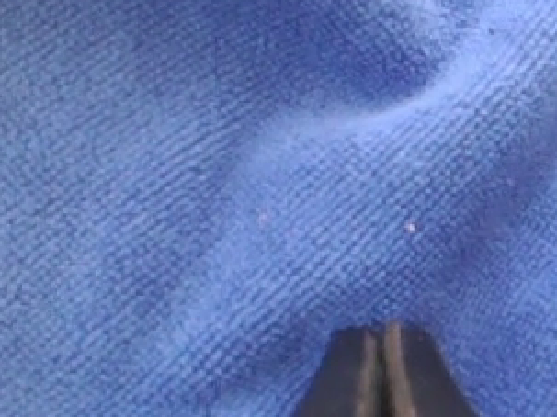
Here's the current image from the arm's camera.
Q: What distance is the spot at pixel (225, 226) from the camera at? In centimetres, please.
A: about 11.9 cm
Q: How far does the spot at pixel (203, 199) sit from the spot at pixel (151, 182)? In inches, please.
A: about 0.3 in
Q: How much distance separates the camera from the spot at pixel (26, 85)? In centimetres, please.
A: about 12.0 cm
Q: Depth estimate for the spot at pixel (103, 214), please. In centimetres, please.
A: about 11.8 cm
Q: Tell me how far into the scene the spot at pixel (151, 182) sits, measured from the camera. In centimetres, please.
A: about 11.9 cm
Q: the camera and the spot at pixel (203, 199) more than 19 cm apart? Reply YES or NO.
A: NO
